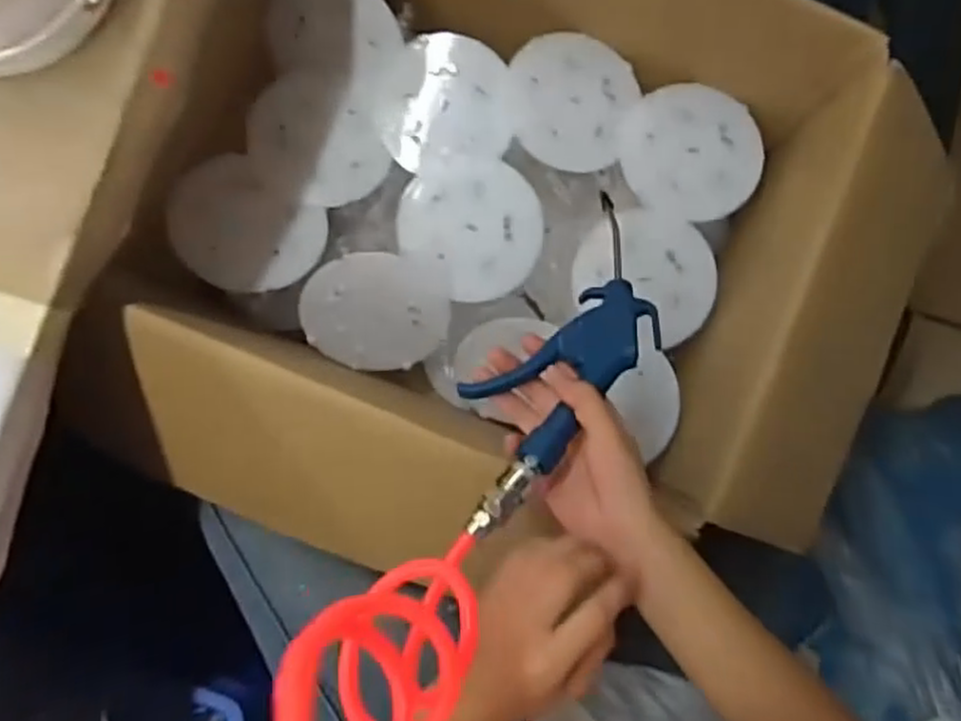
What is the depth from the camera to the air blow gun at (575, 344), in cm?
49.7
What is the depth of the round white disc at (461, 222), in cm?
68.8
